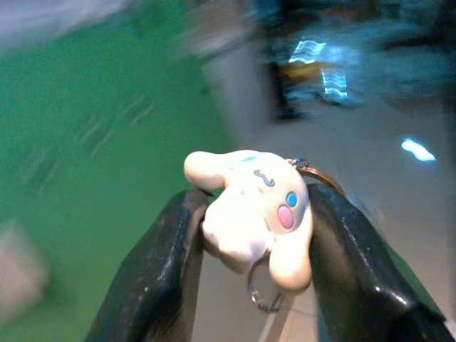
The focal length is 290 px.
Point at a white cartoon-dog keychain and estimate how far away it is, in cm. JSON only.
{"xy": [260, 217], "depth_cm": 8.2}
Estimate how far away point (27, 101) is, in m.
0.337
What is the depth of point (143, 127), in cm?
48.5
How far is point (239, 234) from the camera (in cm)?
7.9
